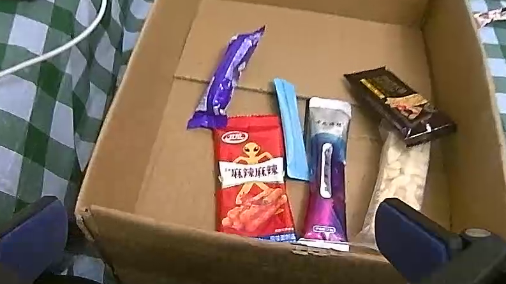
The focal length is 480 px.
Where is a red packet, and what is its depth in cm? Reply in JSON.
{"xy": [253, 205], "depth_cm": 37.0}
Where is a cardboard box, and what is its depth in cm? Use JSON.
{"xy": [338, 4], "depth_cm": 52.5}
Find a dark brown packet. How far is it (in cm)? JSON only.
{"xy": [377, 88], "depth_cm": 42.6}
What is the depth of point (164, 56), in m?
0.432
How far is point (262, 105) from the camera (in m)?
0.451
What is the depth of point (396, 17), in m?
0.519
